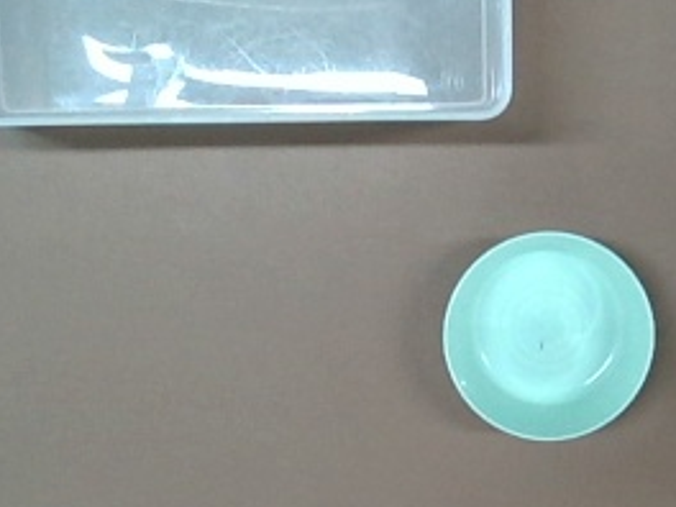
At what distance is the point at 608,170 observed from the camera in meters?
0.578

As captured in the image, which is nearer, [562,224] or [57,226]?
[562,224]

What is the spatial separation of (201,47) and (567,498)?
13.73 inches

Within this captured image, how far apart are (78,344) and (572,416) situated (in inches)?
11.97

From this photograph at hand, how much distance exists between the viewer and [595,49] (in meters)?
0.575

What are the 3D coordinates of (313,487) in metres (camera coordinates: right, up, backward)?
(-0.014, -0.146, -0.623)

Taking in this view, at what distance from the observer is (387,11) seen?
23.46 inches

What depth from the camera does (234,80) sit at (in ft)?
2.019

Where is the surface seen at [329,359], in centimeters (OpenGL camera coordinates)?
(-0.4, -6.5, -61.6)

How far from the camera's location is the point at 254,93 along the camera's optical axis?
2.016 ft

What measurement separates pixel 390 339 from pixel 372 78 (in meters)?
0.156

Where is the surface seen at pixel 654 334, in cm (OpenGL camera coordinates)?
(19.0, -4.8, -57.7)

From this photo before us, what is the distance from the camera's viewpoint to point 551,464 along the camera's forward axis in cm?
59.5

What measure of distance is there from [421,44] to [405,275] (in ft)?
0.446

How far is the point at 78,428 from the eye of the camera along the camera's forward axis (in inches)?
25.46

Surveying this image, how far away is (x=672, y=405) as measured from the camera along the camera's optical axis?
57.9 centimetres

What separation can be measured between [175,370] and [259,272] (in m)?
0.080

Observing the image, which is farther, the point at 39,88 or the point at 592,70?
the point at 39,88

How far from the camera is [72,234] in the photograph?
639 millimetres

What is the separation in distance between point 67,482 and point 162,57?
0.267 meters
